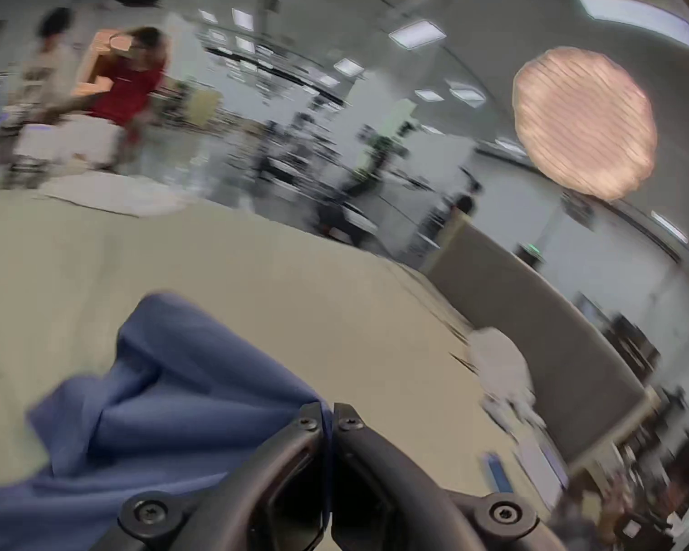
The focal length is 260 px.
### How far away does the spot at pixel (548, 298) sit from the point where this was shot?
73.4 cm

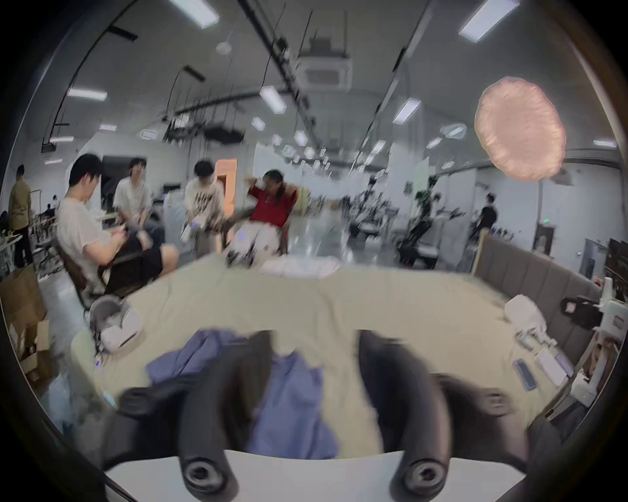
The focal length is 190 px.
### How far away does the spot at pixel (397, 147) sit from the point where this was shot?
522.3 cm

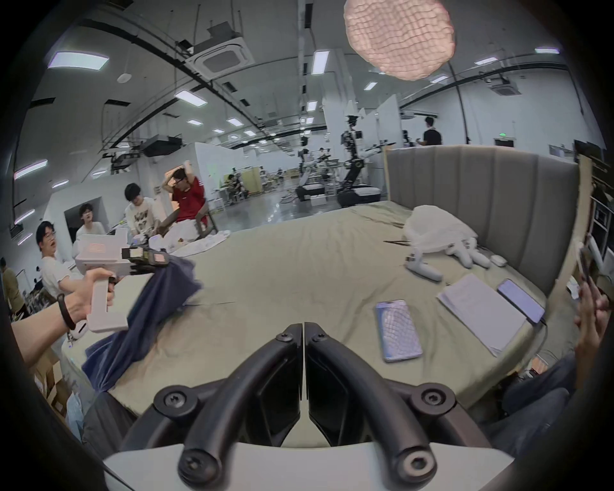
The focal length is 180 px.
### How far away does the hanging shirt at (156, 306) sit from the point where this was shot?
37.3 cm

